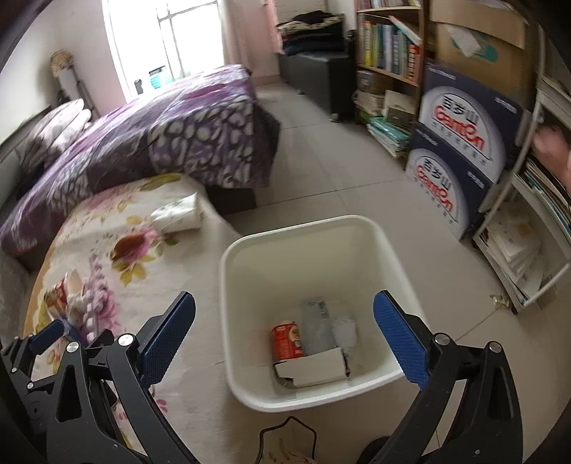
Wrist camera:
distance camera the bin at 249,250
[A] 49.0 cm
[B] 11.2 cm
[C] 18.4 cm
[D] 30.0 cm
D
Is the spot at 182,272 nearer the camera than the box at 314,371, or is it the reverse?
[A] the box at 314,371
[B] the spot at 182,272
B
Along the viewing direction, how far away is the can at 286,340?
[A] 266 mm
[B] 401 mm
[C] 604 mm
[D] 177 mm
B
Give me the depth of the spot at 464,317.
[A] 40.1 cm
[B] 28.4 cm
A
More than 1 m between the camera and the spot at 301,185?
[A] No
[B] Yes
A
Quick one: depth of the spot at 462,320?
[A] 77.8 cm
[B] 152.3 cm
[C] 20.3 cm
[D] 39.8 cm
D
